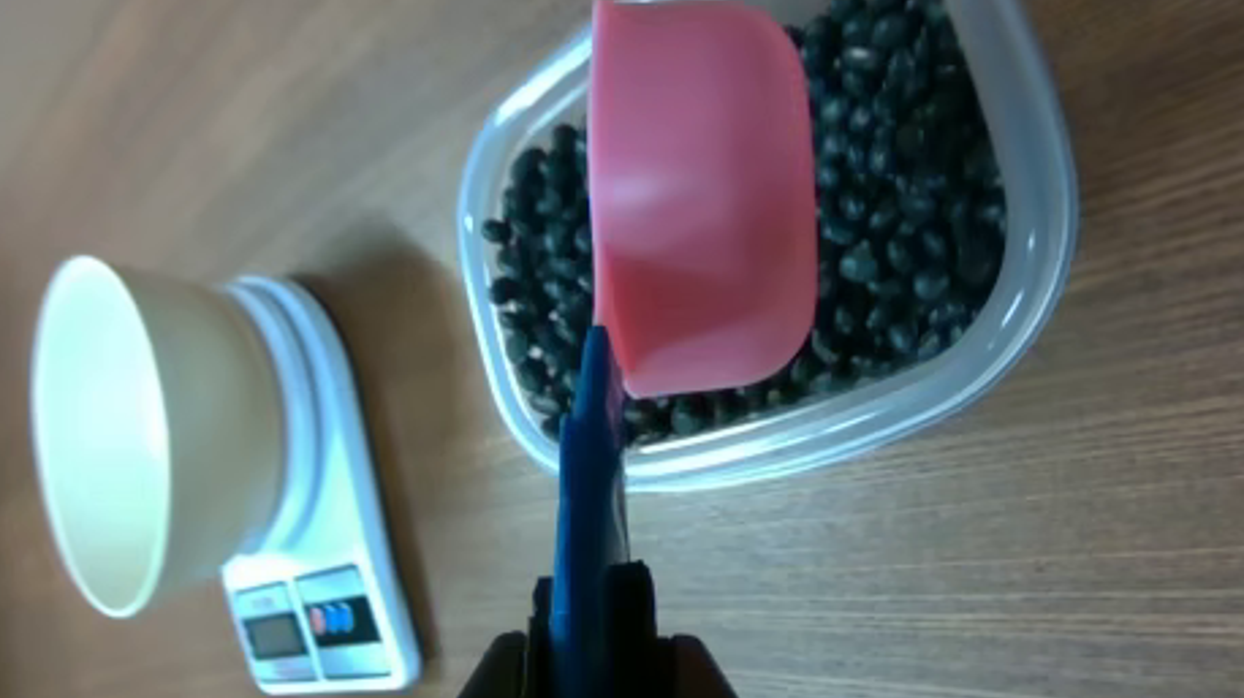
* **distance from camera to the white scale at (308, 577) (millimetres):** 442
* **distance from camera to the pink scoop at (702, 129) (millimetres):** 137
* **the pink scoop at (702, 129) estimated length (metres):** 0.064
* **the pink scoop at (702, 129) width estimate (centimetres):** 3.5
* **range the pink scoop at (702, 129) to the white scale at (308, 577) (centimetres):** 37.6
